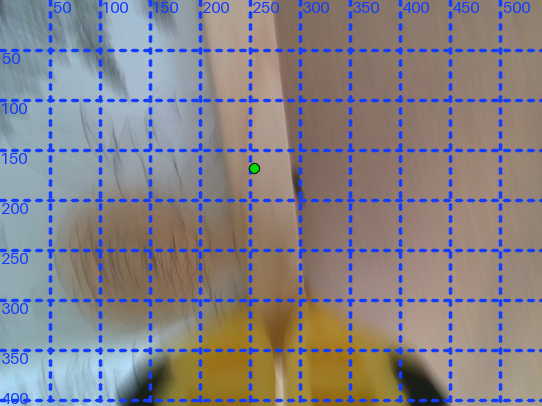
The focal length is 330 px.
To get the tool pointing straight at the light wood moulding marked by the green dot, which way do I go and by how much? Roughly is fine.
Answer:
Left: 1 centimeter, then up: 4 centimeters
